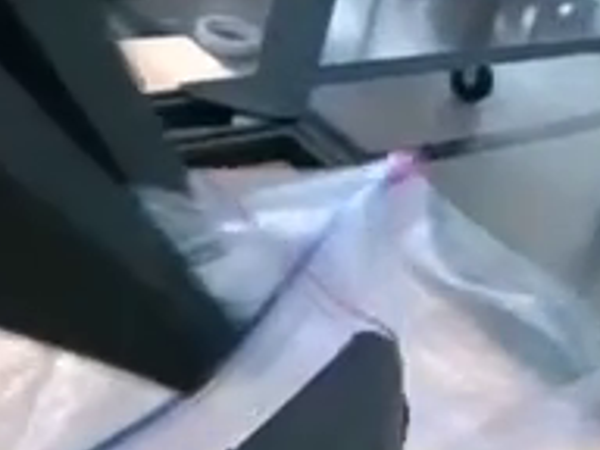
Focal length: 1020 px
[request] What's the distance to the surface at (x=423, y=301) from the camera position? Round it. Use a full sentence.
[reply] The z-distance from the camera to the surface at (x=423, y=301) is 13 centimetres.
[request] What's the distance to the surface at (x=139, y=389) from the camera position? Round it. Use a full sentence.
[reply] The z-distance from the camera to the surface at (x=139, y=389) is 13 centimetres.
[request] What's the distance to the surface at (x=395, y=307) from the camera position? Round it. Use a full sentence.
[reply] The z-distance from the camera to the surface at (x=395, y=307) is 13 centimetres.
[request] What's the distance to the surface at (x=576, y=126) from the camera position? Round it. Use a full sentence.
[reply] The z-distance from the camera to the surface at (x=576, y=126) is 272 centimetres.
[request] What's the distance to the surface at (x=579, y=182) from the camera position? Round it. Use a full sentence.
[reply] The z-distance from the camera to the surface at (x=579, y=182) is 242 centimetres.
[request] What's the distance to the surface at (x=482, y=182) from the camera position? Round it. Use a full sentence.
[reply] The z-distance from the camera to the surface at (x=482, y=182) is 231 centimetres.
